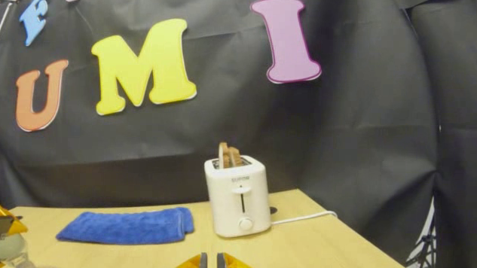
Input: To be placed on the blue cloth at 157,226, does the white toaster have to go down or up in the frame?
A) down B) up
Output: A
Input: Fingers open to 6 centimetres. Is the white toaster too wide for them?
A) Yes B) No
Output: A
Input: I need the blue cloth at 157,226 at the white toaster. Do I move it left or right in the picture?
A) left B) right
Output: B
